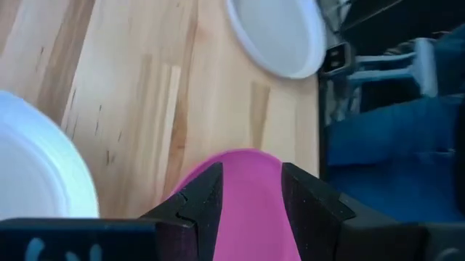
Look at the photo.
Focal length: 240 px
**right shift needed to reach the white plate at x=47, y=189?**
no

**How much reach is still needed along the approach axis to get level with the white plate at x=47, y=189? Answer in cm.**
4.7 cm

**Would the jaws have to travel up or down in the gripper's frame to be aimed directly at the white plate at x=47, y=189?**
down

